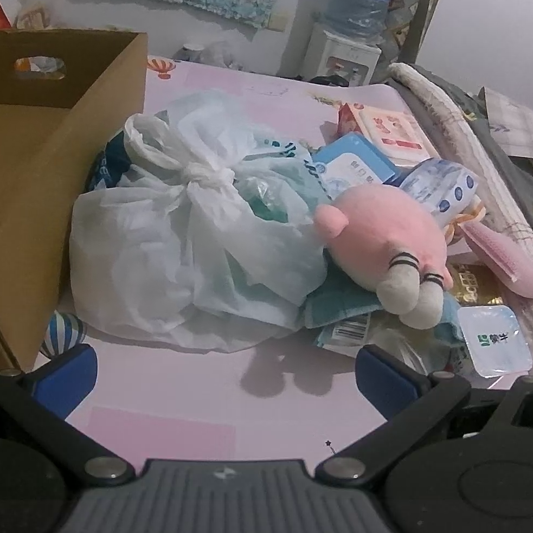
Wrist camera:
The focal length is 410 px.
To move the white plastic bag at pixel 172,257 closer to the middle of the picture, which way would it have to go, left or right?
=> right
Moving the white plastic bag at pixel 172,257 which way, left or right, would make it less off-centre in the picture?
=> right
